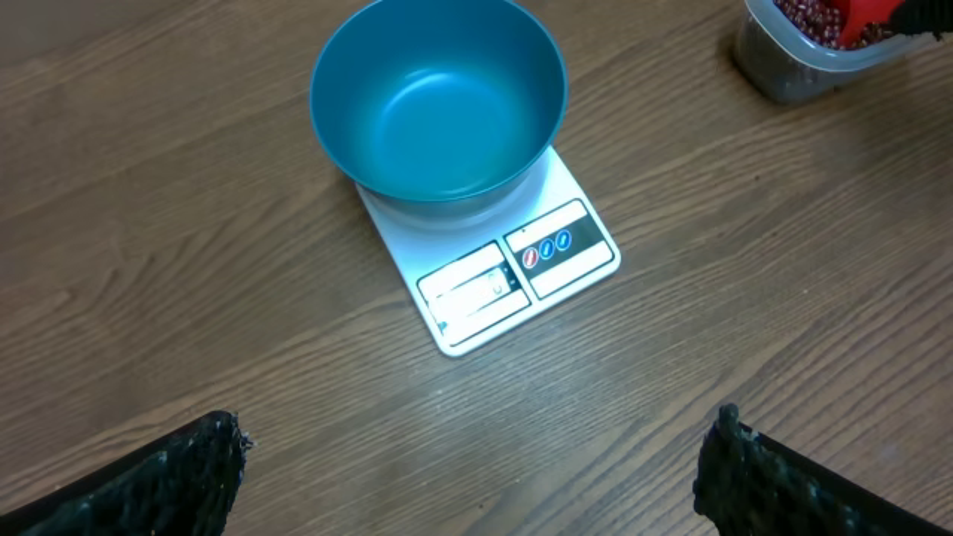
I'm aiming for the scale at (498, 261): left or right from here? Answer: right
What advance is still needed to bring the fingertips level with the scale at (498, 261)? I need it in centimetres. Answer: 25.6
